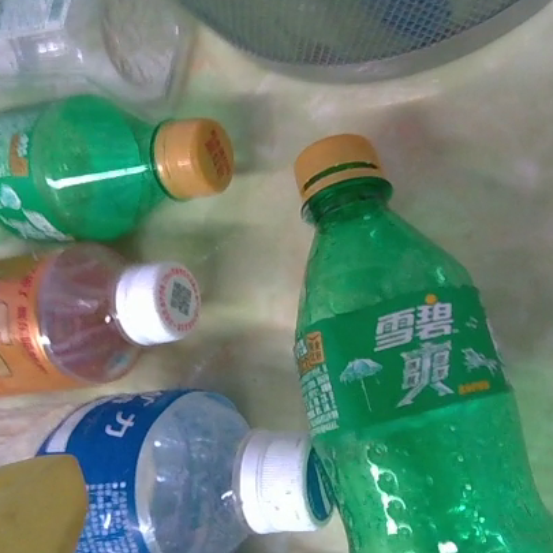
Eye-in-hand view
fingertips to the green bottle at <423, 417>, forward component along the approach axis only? 3.5 centimetres more.
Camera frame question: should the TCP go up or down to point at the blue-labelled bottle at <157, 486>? Down in the wrist-cam view.
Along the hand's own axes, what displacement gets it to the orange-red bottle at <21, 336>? Move 11.6 centimetres left, 3.0 centimetres down and 9.3 centimetres forward.
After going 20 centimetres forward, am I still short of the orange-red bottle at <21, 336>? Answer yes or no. No
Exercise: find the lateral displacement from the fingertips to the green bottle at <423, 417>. About 1.9 centimetres right, I think.
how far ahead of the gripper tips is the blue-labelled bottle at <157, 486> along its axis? Looks like 4.8 centimetres.
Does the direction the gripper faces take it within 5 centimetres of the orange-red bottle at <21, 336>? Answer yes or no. No
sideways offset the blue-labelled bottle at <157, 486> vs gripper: About 5.7 centimetres left.
